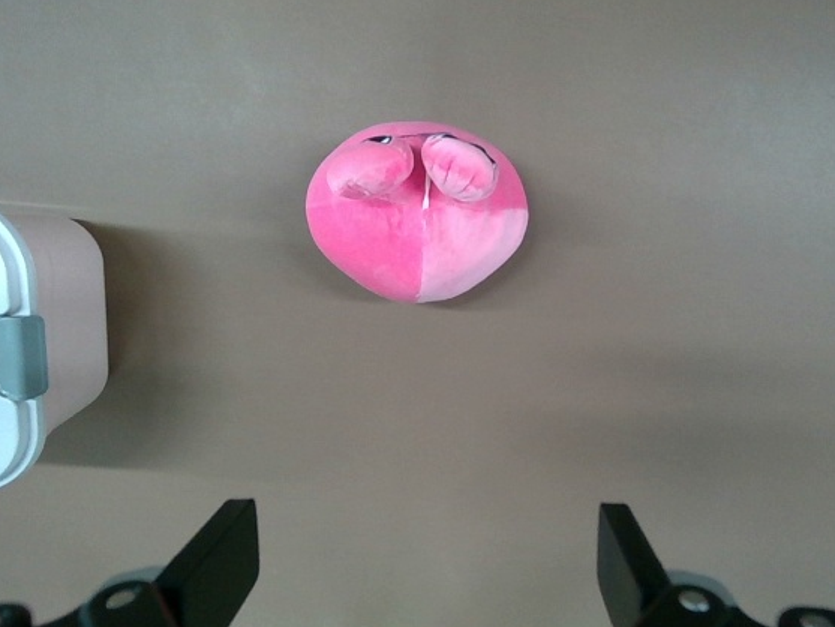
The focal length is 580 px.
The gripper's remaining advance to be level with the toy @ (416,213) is 276mm.
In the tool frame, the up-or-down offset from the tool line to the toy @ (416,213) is 97mm up.
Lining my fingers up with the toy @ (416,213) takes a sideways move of 28mm to the left.
